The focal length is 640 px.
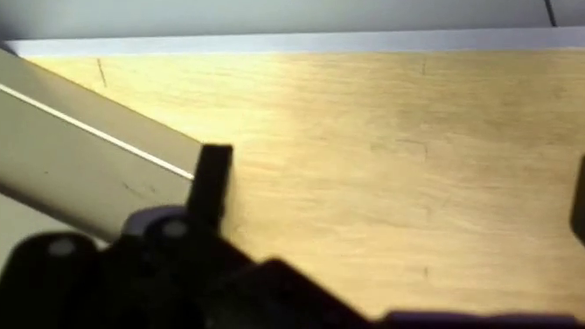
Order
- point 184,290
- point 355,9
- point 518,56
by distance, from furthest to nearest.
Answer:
point 355,9, point 518,56, point 184,290

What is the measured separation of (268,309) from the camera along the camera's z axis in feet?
0.293

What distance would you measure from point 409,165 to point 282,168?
87 mm

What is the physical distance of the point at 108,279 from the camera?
112mm

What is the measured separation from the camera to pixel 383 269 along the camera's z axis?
1.603ft

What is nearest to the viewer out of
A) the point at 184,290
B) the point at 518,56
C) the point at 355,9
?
the point at 184,290

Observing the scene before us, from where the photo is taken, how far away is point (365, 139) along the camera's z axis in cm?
42.2

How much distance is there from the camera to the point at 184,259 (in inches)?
4.27

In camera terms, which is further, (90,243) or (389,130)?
(389,130)

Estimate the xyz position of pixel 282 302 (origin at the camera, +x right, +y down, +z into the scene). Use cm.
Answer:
(-0.2, 1.9, 9.1)

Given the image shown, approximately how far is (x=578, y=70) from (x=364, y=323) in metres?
0.325

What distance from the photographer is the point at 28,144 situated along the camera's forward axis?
38.9 cm

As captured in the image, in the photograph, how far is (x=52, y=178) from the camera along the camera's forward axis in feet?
1.238

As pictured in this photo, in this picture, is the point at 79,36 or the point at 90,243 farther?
the point at 79,36

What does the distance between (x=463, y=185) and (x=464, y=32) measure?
10.7cm

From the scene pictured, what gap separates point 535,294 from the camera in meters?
0.471

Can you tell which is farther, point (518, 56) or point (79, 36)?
point (79, 36)

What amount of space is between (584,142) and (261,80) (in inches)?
7.89

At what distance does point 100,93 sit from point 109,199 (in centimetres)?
9.7

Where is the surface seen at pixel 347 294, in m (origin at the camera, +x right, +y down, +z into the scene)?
(0.043, 0.101, 0.512)

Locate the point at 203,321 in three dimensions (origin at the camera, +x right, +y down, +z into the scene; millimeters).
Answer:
(-14, 24, 101)

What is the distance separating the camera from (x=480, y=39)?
0.371 metres

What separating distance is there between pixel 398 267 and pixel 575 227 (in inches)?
12.82
